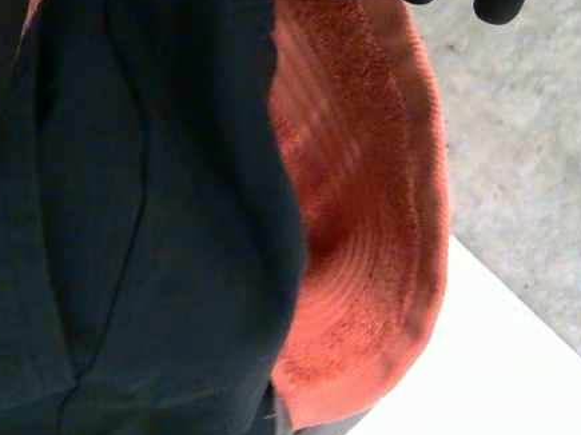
Along the camera's viewing axis, pixel (528, 316) is 687 mm out.
In camera coordinates, pixel (564, 212) has a depth of 630 mm.
Measured from the camera, pixel (477, 406) is 637 mm away.
The estimated depth of pixel (580, 170) from the camera is 610 mm.
Seen from the camera, pixel (517, 407) lies at a depth of 641 mm.
The distance from the camera to pixel (493, 310) comes out to 672 mm.
